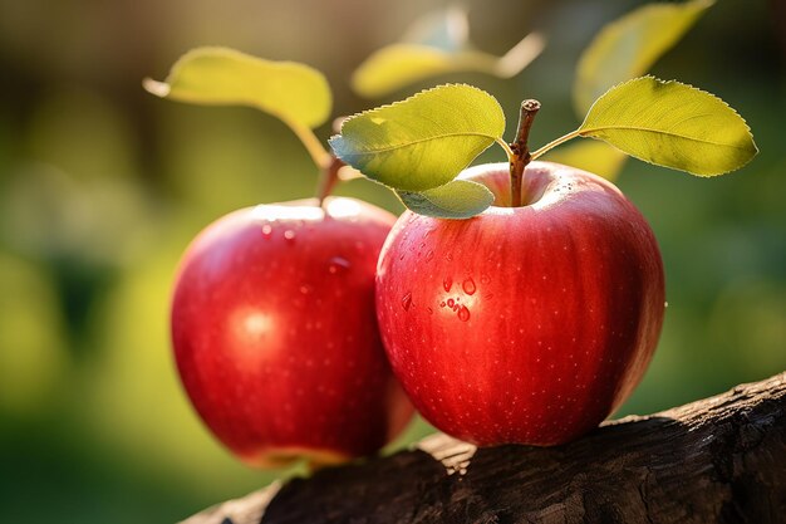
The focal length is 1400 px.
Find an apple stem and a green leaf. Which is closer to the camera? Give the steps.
Apple stem: at (521, 150), depth ≈ 35.1 cm
Green leaf: at (437, 55), depth ≈ 45.3 cm
Depths: 35.1 < 45.3
Closer to the camera: apple stem
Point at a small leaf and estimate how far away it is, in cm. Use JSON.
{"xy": [249, 86], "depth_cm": 42.6}
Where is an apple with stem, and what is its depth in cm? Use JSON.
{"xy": [524, 254], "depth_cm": 33.1}
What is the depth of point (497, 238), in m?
0.334
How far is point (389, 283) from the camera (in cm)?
35.1
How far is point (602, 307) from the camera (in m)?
0.332
